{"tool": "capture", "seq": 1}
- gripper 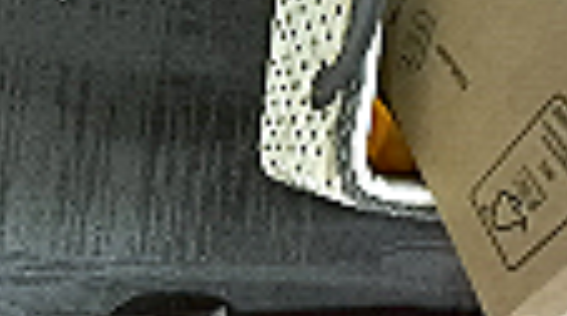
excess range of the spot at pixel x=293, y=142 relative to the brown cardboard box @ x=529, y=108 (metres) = 0.137
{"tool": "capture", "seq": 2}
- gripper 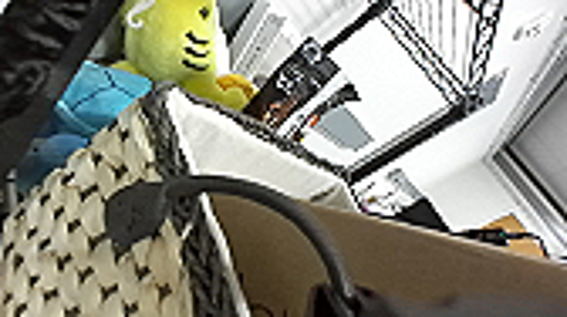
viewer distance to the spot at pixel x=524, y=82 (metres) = 1.743
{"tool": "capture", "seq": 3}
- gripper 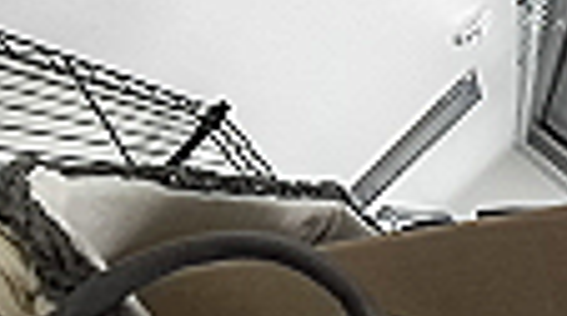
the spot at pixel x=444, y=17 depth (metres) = 1.220
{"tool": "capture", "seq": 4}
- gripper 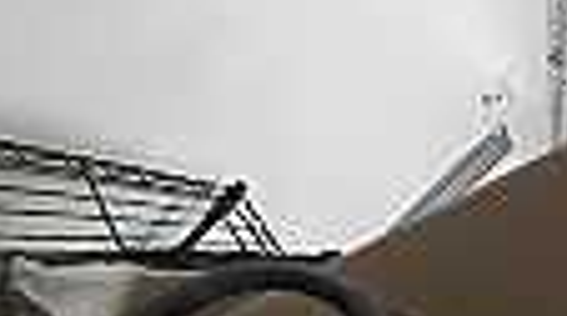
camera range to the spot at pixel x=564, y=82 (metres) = 1.597
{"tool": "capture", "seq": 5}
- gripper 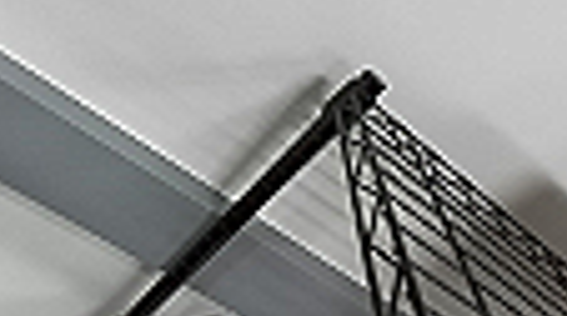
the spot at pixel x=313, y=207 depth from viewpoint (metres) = 0.554
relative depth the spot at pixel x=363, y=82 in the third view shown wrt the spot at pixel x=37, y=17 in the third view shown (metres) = 0.665
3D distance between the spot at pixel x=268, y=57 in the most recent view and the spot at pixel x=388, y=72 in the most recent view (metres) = 0.128
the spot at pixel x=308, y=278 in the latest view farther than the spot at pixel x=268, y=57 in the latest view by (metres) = 0.097
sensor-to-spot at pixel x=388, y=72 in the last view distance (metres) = 0.473
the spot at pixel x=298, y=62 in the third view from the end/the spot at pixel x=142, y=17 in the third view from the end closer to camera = spot at pixel x=142, y=17 in the third view from the end
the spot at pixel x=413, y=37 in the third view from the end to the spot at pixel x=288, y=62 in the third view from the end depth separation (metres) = 0.276
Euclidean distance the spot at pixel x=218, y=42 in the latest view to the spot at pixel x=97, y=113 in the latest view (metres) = 0.158
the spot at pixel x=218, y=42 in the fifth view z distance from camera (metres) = 0.457
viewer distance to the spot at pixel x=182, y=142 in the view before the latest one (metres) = 0.705
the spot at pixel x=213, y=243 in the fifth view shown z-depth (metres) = 0.505
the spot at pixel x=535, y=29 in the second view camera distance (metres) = 1.268
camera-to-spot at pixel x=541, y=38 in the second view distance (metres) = 1.367
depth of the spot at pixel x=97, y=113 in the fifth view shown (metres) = 0.494
